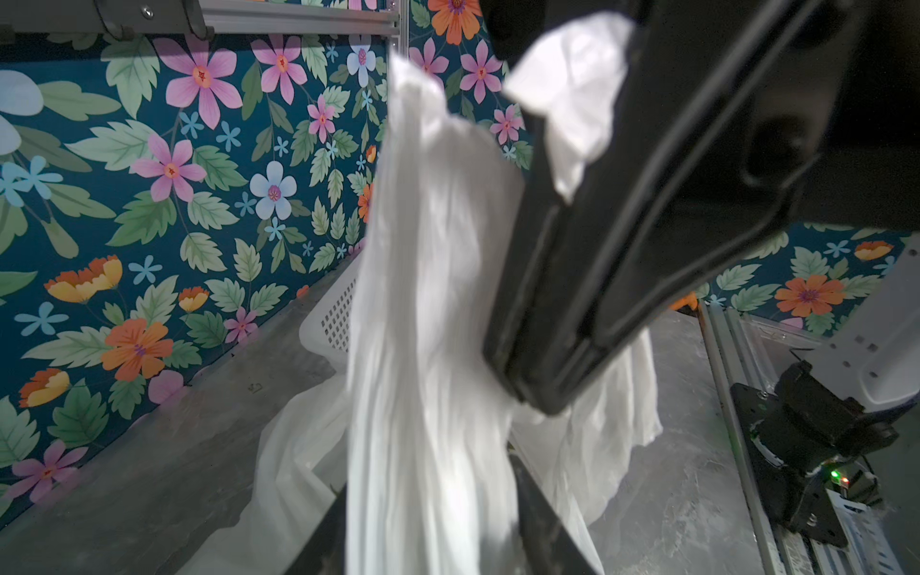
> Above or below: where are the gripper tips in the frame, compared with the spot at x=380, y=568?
above
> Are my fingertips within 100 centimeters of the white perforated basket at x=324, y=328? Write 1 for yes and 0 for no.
1
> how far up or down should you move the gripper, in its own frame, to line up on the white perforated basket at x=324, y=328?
16.1 centimeters down
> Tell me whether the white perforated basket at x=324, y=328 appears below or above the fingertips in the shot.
above
